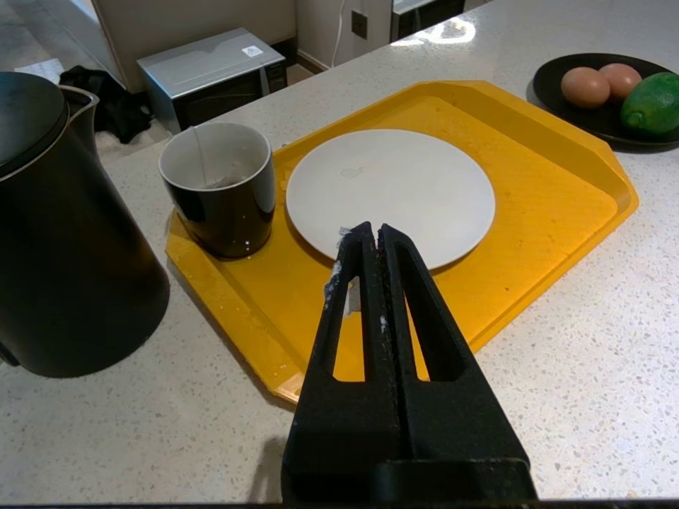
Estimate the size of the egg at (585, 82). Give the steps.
Actual span ≈ 4.8 cm
Opposite edges: (585, 67), (585, 107)
Apparent span = 107 - 67 = 40 px
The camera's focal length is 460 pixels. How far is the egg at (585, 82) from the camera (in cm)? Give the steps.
Depth = focal length * actual span / apparent span = 460 * 4.8 / 40 = 55.2 cm
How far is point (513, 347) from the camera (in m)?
0.369
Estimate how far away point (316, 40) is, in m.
2.165
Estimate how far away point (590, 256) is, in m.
0.427
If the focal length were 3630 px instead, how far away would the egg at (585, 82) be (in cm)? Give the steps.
Depth = focal length * actual span / apparent span = 3630 * 4.8 / 40 = 435.6 cm
